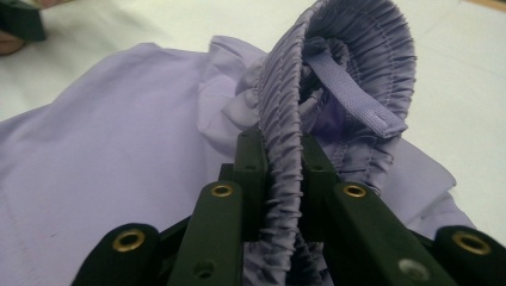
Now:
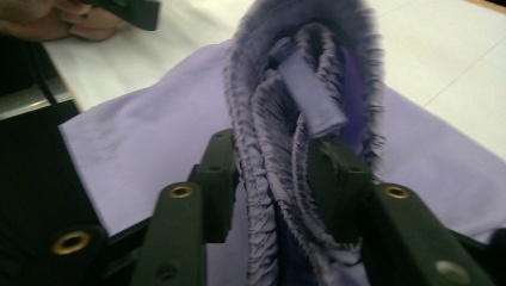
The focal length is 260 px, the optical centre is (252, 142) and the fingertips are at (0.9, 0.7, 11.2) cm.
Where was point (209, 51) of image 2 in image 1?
[117, 59]
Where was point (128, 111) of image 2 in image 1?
[21, 134]
